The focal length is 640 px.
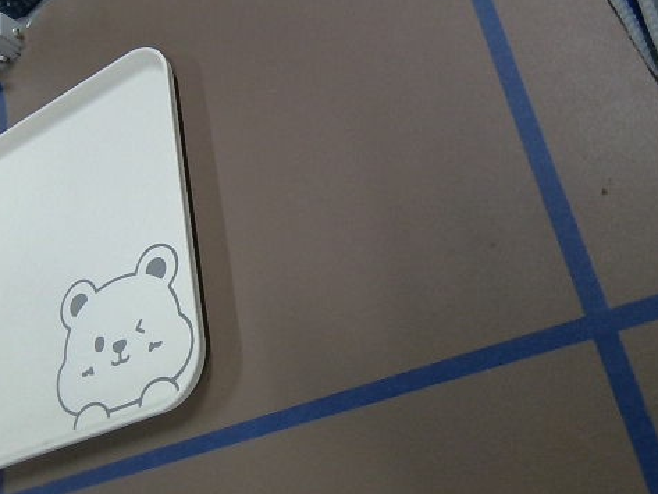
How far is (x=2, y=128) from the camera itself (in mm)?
546

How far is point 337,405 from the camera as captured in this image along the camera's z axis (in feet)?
1.060

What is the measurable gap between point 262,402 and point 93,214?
0.659 ft

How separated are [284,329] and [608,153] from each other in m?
0.184

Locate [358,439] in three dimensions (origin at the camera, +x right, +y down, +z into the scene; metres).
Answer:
(0.014, 0.094, 0.313)

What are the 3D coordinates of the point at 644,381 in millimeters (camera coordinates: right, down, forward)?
(128, 55, 261)

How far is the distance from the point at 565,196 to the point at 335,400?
14.8 cm

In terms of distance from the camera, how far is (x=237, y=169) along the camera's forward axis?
40.2 centimetres

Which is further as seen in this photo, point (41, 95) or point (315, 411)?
point (41, 95)

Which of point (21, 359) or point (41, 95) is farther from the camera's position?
point (41, 95)

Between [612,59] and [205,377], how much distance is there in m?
0.269

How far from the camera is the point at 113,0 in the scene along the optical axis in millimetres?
520

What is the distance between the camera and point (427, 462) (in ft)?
0.961

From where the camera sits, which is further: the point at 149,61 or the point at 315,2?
the point at 149,61

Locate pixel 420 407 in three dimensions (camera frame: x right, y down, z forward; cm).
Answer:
(4.3, 7.5, 30.2)

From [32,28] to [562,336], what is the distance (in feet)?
1.691

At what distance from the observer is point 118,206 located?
0.444 meters

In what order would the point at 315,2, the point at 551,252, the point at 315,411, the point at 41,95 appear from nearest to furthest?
the point at 551,252 → the point at 315,411 → the point at 315,2 → the point at 41,95

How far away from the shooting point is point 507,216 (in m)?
0.309

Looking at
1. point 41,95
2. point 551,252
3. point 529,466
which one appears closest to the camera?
point 529,466

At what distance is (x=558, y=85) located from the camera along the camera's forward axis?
1.035ft

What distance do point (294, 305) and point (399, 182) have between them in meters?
0.088

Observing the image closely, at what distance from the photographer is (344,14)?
396 mm
